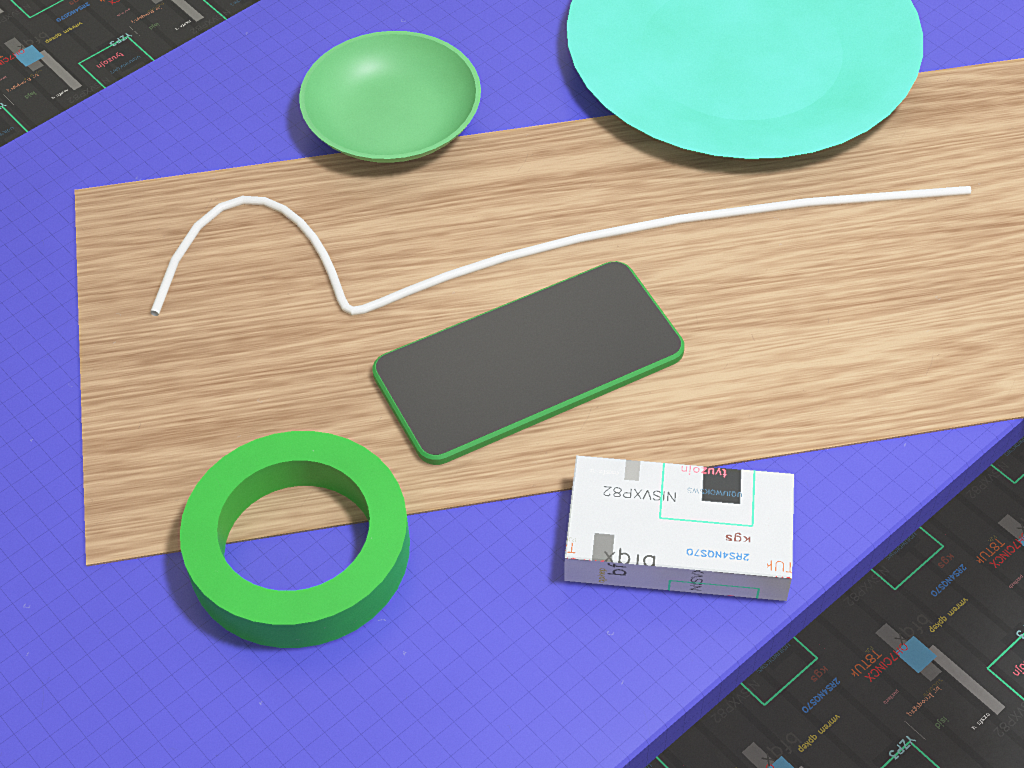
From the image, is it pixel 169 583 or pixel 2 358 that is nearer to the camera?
pixel 169 583

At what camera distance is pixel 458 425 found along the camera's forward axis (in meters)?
0.90

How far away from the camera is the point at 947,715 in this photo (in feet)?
5.54

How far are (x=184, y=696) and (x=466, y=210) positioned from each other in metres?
0.34

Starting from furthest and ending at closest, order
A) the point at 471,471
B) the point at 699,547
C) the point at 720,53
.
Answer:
1. the point at 720,53
2. the point at 471,471
3. the point at 699,547

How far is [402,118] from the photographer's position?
103.6 cm

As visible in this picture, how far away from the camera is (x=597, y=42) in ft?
3.47

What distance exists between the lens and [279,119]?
1.05 metres

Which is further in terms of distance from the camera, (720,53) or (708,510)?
(720,53)

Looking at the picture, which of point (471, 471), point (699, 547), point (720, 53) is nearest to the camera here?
point (699, 547)

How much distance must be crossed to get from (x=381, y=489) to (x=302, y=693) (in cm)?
10.9

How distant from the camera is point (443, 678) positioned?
81.9 centimetres

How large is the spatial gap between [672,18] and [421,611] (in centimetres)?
45.0

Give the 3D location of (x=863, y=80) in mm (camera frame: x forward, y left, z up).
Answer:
(1040, -216, 187)

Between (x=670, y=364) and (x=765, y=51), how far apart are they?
25.6 cm

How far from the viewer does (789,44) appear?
1.07m

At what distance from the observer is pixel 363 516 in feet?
2.86

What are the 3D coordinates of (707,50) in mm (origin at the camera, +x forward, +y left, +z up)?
(1067, -123, 210)

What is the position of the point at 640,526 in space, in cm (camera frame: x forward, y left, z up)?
(83.8, -6.4, -7.1)

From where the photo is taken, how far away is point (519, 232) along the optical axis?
98.5 centimetres

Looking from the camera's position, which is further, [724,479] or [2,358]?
[2,358]

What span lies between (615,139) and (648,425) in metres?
0.21

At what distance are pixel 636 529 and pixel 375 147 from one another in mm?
318
